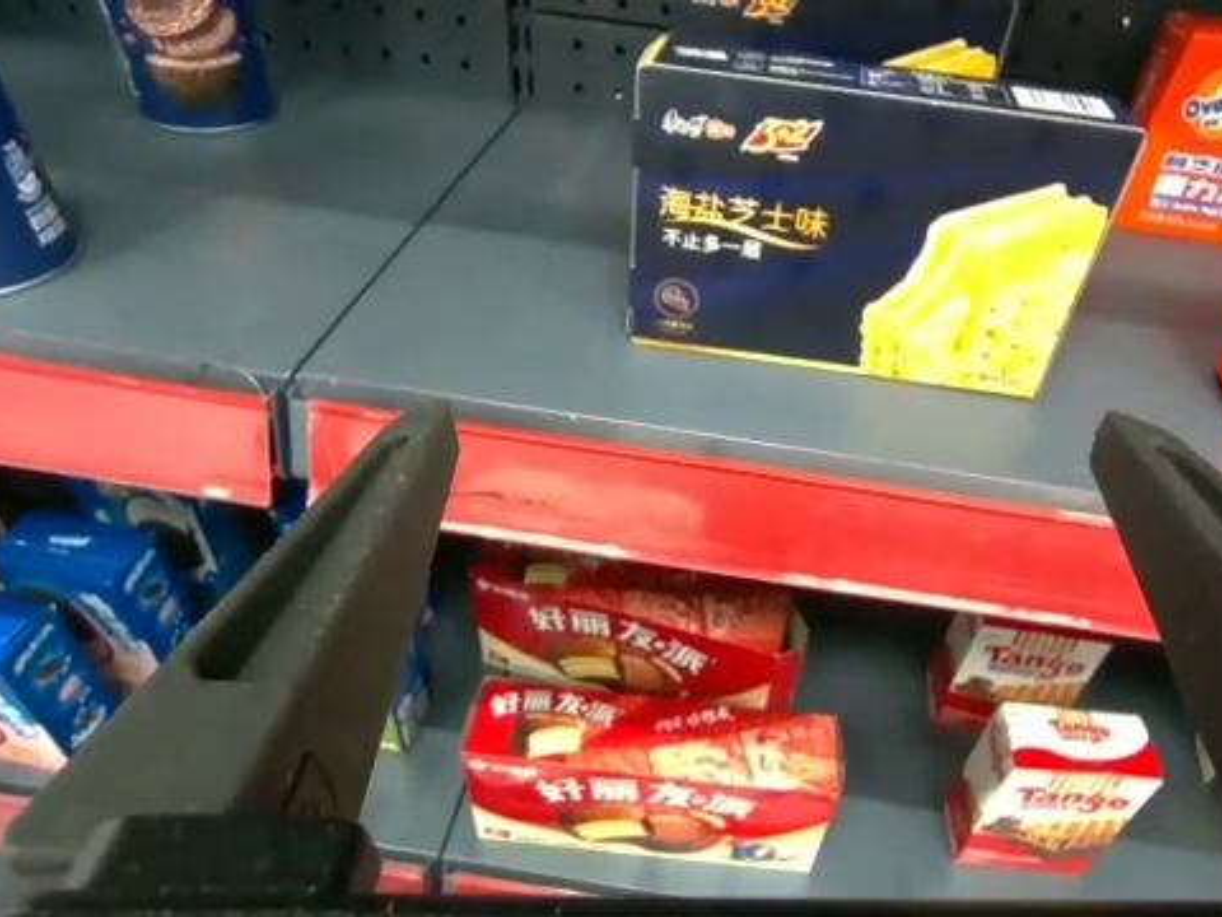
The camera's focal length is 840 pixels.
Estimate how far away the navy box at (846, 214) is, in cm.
31.1
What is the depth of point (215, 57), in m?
0.422
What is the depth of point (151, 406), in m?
0.295
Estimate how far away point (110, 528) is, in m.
0.595
